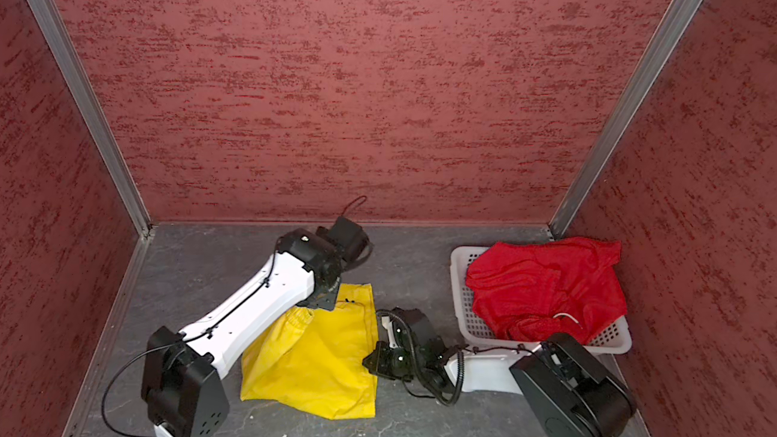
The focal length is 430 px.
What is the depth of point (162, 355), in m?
0.487
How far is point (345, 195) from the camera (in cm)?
119.4
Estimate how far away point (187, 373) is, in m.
0.472
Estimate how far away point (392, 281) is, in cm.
113.4
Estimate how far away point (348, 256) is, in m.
0.682
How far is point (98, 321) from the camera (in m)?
1.048
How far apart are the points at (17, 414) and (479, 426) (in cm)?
87.3
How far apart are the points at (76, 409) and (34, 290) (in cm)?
29.1
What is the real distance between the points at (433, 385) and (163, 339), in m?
0.442
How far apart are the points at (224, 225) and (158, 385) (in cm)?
78.5
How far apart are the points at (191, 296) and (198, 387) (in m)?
0.652
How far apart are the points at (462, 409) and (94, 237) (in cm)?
91.8
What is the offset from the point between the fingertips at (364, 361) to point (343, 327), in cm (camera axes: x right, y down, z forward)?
-4.7, -7.1, 4.4
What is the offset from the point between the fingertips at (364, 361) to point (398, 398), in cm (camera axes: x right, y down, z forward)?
6.9, 6.8, -4.7
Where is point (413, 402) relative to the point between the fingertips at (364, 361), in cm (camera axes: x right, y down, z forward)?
10.0, 7.5, -5.0
